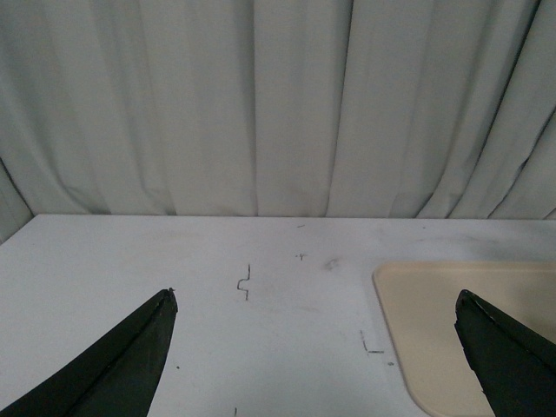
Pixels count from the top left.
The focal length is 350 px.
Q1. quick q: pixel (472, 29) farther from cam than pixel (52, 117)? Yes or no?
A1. No.

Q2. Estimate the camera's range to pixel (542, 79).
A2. 0.446 m.

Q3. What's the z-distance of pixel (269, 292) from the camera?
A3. 0.455 m.

